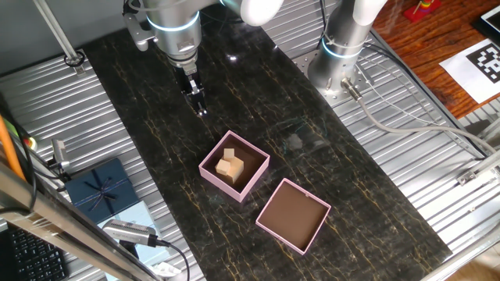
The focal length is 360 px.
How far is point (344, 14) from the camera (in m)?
0.961
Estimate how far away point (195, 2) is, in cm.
67.3
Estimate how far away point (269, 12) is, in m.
0.653
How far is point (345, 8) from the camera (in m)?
0.943
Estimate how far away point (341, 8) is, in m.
0.962
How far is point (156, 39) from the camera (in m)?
0.728
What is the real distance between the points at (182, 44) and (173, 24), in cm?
5.6
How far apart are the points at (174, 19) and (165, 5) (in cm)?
3.5
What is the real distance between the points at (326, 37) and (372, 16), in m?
0.150
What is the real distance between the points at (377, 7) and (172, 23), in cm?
55.6
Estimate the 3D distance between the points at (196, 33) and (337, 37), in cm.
47.4
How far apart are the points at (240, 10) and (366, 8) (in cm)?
42.2
